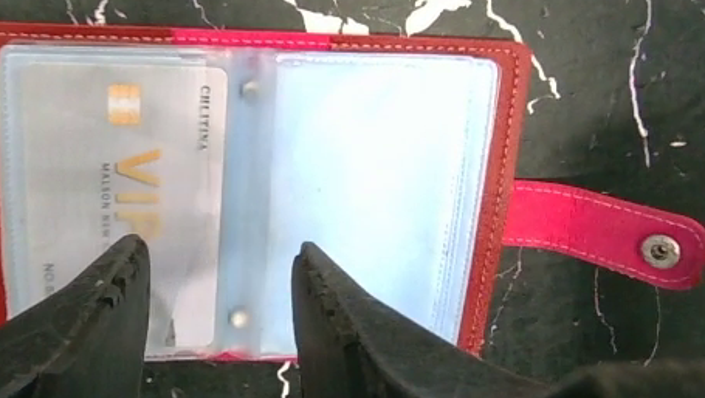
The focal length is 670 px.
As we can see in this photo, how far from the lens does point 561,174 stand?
0.220m

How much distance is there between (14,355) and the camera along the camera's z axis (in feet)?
0.253

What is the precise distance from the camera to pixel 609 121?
0.711ft

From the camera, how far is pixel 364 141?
7.51 inches

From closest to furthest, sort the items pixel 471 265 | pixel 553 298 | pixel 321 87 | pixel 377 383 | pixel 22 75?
pixel 377 383 < pixel 22 75 < pixel 321 87 < pixel 471 265 < pixel 553 298

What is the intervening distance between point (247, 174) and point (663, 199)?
0.437 feet

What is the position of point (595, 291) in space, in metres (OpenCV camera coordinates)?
(0.078, 0.030, 0.238)

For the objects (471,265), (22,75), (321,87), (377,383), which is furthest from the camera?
(471,265)

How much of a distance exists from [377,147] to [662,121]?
3.57 inches

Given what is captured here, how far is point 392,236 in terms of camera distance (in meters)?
0.202

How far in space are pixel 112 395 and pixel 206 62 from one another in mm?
100

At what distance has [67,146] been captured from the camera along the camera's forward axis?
0.557 ft

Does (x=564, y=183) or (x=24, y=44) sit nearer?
(x=24, y=44)

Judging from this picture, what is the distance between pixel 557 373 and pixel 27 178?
186 mm

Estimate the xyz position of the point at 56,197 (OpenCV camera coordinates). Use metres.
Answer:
(-0.081, 0.000, 0.173)

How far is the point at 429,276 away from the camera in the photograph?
0.208 meters

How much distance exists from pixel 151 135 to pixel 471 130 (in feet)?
0.292

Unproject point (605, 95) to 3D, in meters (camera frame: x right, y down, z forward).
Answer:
(0.073, -0.031, 0.213)

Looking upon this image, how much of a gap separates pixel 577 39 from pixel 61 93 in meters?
0.146

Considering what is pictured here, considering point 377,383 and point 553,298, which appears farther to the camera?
point 553,298

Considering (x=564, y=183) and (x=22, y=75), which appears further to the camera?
(x=564, y=183)

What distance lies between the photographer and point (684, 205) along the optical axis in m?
0.233

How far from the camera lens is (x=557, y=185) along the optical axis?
0.713 feet
